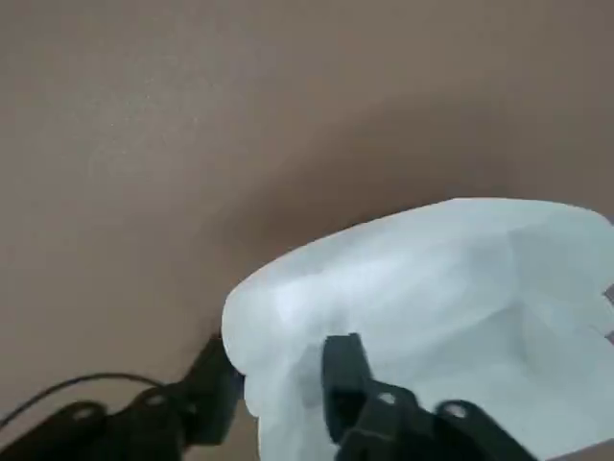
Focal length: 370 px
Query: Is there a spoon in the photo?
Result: No, there is no spoon in view.
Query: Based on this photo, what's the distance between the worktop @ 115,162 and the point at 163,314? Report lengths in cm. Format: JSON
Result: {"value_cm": 6.9}
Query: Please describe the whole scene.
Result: A thin white item, like paper or cloth, is at the black gripper fingers in front of a plain brown surface. A soft shadow falls on the surface, and a thin black cable curves in at the lower left.
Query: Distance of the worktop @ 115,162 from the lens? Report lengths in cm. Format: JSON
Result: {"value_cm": 15.1}
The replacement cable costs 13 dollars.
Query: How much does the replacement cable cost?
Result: The replacement cable costs 13 dollars.
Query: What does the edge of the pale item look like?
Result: Wavy and scalloped in places
